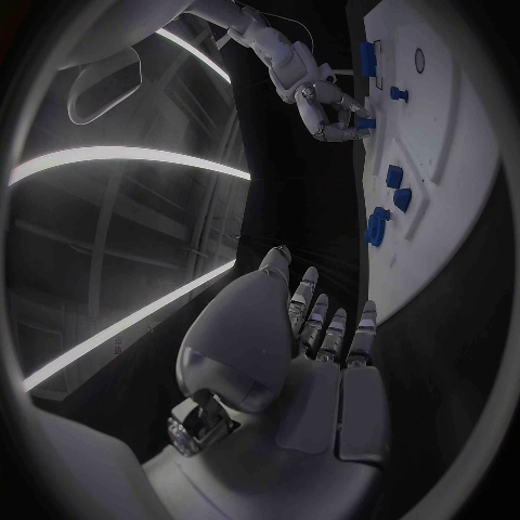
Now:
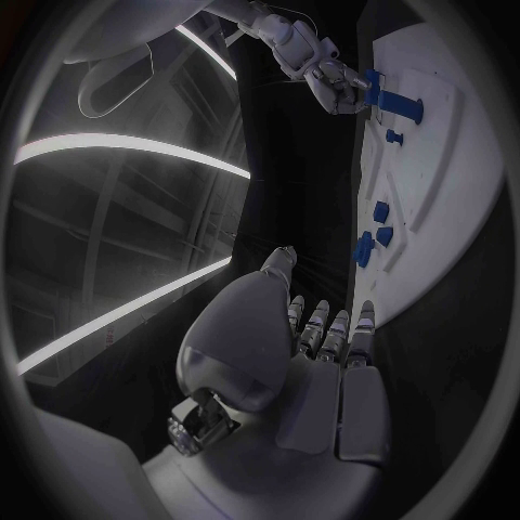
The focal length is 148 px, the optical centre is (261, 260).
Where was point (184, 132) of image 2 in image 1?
[182, 139]
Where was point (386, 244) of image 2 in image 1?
[404, 208]
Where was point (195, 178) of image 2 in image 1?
[195, 184]
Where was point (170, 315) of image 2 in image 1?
[176, 322]
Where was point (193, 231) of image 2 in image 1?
[196, 237]
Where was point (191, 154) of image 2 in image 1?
[189, 160]
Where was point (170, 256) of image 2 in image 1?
[175, 264]
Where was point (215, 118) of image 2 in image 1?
[211, 123]
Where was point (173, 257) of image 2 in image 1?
[178, 264]
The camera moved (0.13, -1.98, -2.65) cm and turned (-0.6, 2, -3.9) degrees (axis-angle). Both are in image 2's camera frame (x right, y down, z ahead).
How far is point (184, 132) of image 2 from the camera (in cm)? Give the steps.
Same point in image 1: (182, 139)
Lens distortion: too large to triangulate
Depth by eye ≈ 197.0 cm
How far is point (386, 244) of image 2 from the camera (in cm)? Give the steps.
Same point in image 1: (404, 208)
Lens distortion: too large to triangulate
Depth by eye ≈ 14.0 cm
